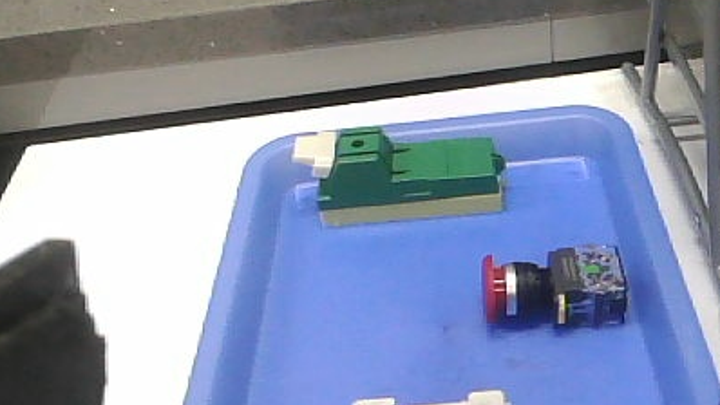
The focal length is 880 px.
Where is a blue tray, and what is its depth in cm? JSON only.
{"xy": [326, 317], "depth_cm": 51.2}
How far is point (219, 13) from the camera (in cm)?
64.3
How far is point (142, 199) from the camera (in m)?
0.623
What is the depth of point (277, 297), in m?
0.528
